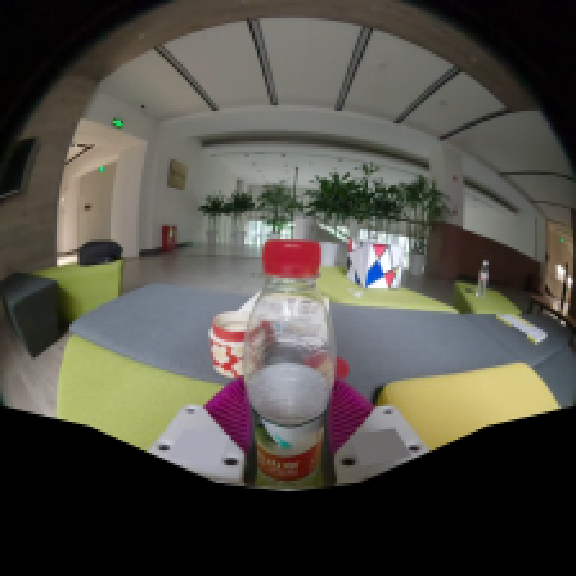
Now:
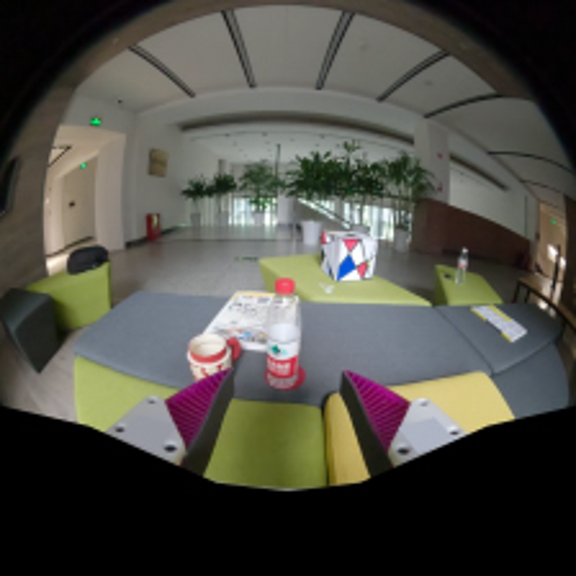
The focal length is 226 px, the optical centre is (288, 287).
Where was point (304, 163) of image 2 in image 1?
[324, 183]
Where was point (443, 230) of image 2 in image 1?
[458, 254]
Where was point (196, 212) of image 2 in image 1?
[212, 229]
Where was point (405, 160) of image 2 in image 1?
[421, 183]
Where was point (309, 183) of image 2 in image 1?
[328, 204]
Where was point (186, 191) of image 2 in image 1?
[204, 207]
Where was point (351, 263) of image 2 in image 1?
[379, 270]
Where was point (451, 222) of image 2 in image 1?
[465, 246]
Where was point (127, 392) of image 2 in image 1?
[124, 374]
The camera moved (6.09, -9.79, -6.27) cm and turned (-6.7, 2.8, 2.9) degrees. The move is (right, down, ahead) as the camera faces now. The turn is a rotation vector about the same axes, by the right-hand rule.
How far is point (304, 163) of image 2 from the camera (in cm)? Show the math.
In image 1: (324, 183)
Lens distortion: too large to triangulate
Depth by eye: about 333.0 cm
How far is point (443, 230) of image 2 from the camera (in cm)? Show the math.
In image 1: (458, 254)
Lens distortion: too large to triangulate
Depth by eye: about 394.8 cm
